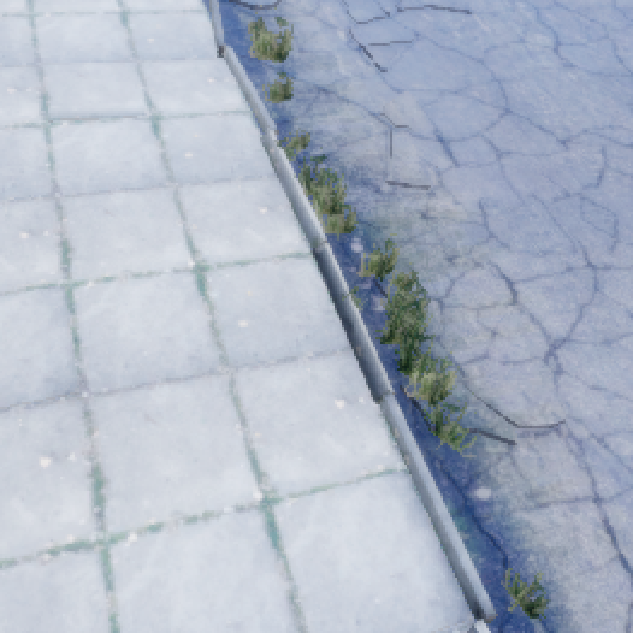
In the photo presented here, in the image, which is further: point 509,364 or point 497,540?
point 509,364

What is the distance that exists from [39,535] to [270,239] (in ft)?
9.60

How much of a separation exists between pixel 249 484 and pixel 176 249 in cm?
210

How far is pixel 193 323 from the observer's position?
5832mm

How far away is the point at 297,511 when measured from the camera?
5067 mm

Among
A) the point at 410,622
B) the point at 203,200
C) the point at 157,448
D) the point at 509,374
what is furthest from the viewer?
the point at 203,200

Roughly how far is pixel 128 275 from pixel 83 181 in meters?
1.16

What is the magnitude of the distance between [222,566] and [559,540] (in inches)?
85.7

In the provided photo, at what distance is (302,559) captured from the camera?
489 centimetres

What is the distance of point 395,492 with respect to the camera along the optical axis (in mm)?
5235

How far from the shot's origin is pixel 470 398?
5844 mm

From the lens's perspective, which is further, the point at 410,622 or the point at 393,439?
the point at 393,439

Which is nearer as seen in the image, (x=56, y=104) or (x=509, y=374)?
(x=509, y=374)

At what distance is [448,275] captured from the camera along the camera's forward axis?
6626 mm

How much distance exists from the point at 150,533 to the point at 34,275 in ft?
7.27

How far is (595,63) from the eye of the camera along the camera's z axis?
943cm

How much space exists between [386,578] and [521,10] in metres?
8.03

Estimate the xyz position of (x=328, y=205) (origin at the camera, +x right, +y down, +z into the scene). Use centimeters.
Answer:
(10, -101, 674)

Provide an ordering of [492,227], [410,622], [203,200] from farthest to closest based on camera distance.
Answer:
1. [492,227]
2. [203,200]
3. [410,622]

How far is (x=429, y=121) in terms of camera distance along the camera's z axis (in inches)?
315

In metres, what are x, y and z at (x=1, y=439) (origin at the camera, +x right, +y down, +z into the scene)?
(-2.01, 0.74, 5.01)

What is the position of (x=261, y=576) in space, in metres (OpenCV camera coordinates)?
(-0.34, 1.47, 4.80)

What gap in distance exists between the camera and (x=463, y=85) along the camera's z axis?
28.2 feet
